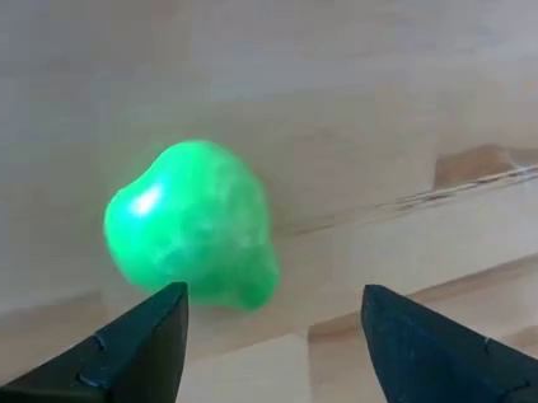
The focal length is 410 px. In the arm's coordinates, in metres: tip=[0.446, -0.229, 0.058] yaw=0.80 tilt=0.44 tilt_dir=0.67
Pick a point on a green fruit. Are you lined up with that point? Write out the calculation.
Green fruit: pixel (186, 224)
Going straight down, the gripper lands at: (248, 279)
Offset right in the picture: about -0.018 m
Offset up in the picture: about 0.020 m
Picture right, in the arm's axes = (cos(yaw), sin(yaw)) = (cos(0.80), sin(0.80)) = (0.697, 0.717)
Picture up, in the arm's axes = (-sin(yaw), cos(yaw)) = (-0.717, 0.697)
Move = offset right * picture right + offset up * picture up = -0.018 * (0.697, 0.717) + 0.020 * (-0.717, 0.697) = (-0.027, 0.001) m
Goal = tip + move = (0.446, -0.229) + (-0.027, 0.001) = (0.419, -0.228) m
Length of the move = sqrt((-0.027)^2 + 0.001^2) = 0.027 m
Lined up (within 0.02 m)? 0.027 >= 0.02, so no
